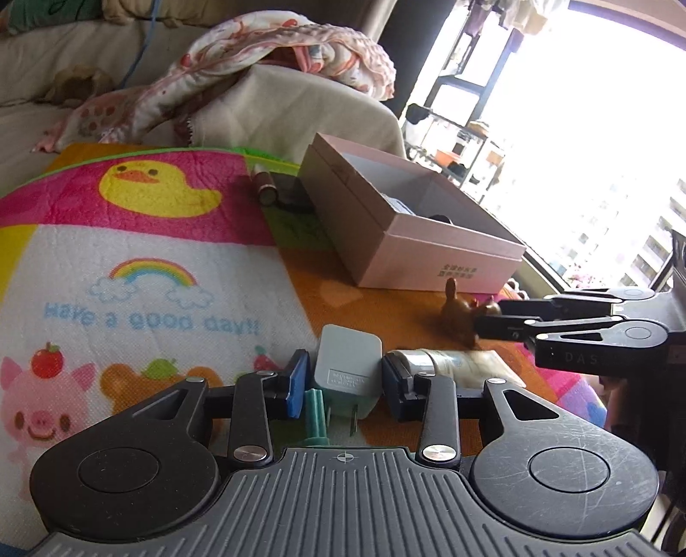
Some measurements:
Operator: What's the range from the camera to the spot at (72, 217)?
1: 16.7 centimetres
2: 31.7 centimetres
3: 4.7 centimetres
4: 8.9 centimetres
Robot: 1: 16.7 centimetres
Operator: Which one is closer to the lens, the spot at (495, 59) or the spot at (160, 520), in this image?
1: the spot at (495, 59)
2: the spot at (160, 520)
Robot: 2: the spot at (160, 520)
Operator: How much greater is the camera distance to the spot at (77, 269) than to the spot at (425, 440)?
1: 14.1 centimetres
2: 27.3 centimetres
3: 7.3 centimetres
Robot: 3: 7.3 centimetres
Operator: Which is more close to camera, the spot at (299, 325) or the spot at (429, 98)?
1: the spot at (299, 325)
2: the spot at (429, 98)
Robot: 1: the spot at (299, 325)
